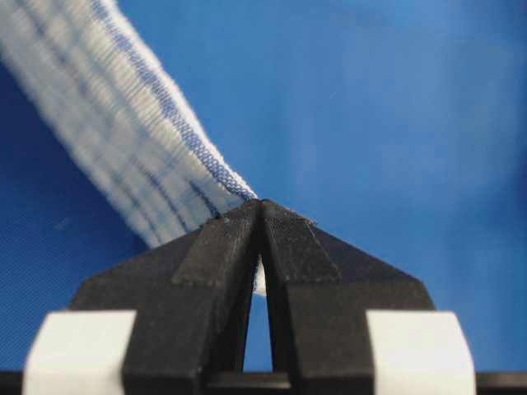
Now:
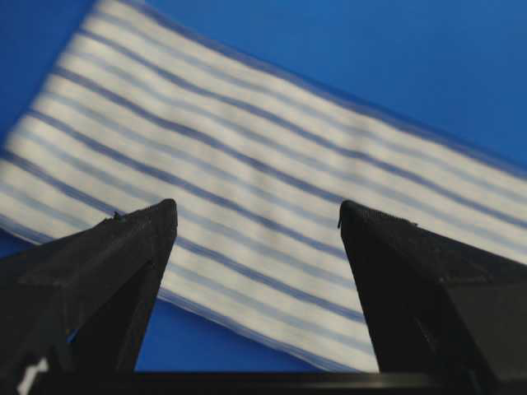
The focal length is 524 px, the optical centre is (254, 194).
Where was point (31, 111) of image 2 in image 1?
out of view
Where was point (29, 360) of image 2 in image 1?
on the gripper
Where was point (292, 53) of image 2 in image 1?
out of view
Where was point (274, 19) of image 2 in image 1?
out of view
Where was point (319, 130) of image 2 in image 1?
out of view
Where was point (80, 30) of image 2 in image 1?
out of view
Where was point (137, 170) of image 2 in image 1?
out of view
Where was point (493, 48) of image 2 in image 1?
out of view
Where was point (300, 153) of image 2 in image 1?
out of view
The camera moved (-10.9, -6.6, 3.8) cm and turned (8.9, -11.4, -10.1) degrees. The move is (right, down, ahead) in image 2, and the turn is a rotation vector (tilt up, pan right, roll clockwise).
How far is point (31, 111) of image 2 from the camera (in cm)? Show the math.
Same point in image 1: out of view, so can't triangulate
Depth: about 27.7 cm
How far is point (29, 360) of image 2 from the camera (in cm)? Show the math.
Same point in image 1: it moves with the camera, so can't triangulate
Depth: about 8.9 cm
